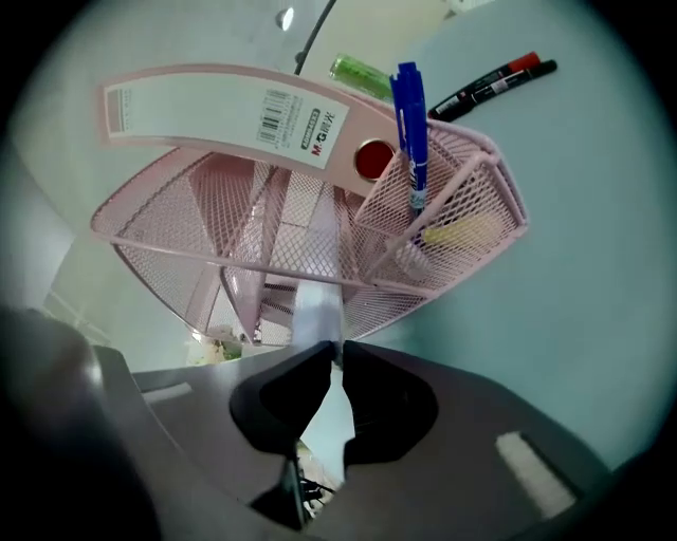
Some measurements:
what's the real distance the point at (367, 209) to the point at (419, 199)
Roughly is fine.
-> 0.04 metres
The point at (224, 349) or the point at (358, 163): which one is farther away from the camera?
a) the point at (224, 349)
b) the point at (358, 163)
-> a
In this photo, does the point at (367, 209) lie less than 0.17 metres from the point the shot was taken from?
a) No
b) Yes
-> b
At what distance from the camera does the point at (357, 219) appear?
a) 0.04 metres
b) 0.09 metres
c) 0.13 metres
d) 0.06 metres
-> c
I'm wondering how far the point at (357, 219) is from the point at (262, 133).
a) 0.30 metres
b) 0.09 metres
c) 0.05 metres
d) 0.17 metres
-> b
